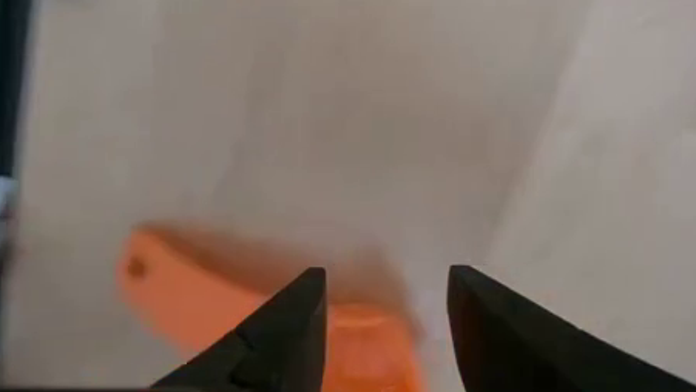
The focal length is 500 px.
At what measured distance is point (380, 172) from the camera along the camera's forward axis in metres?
0.186

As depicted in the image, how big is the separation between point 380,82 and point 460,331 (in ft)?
0.345

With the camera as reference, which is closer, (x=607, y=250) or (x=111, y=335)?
(x=607, y=250)

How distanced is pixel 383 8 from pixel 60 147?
0.133m

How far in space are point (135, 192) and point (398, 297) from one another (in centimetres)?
11.2

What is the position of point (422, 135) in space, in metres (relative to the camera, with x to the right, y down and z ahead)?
(0.027, -0.022, 0.181)

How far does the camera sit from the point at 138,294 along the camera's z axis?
19.7 centimetres

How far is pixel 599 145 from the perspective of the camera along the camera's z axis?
0.179 meters

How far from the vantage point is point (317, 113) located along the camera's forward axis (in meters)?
0.181

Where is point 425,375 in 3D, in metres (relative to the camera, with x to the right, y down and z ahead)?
(0.032, 0.075, 0.208)

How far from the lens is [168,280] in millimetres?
193

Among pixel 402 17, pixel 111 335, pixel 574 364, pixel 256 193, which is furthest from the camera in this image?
pixel 111 335

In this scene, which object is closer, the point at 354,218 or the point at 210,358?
the point at 210,358

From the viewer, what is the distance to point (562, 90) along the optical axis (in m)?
0.174

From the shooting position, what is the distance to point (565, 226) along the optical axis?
0.616ft

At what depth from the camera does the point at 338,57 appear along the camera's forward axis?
0.576 feet

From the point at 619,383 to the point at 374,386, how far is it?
15.4 centimetres

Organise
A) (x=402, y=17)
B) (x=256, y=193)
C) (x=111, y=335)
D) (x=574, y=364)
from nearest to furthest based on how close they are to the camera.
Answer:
(x=574, y=364), (x=402, y=17), (x=256, y=193), (x=111, y=335)

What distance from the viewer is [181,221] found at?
0.642 ft

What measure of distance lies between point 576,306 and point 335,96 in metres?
0.124

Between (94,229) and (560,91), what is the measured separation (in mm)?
185

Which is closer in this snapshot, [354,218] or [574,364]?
[574,364]

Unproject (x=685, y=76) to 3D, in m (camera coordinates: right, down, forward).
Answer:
(0.115, -0.041, 0.171)
